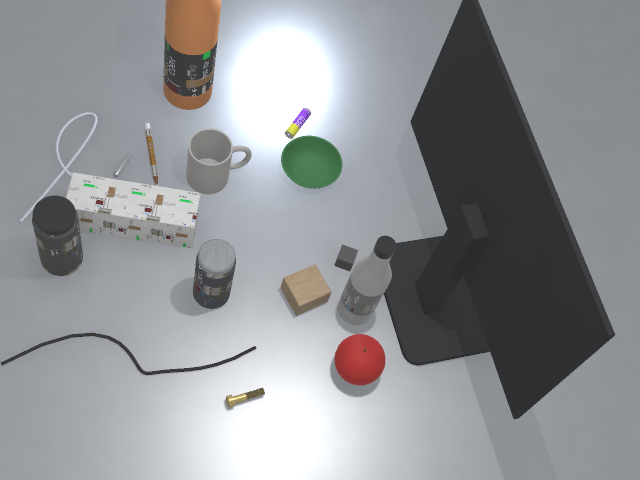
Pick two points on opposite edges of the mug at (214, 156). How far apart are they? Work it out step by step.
Actual size ≈ 10.7 cm
Edge pixels: (194, 189), (227, 137)
Apparent size = √((227 − 194)² + (189 − 137)²) = 62 px
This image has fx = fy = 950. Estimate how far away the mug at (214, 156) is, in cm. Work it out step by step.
Distance = focal length × actual size / apparent size = 950 × 10.7 / 62 = 164.0 cm
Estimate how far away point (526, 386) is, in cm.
130.6
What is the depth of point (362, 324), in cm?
155.8
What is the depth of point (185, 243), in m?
1.558
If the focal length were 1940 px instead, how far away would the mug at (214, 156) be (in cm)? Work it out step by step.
Distance = focal length × actual size / apparent size = 1940 × 10.7 / 62 = 334.8 cm
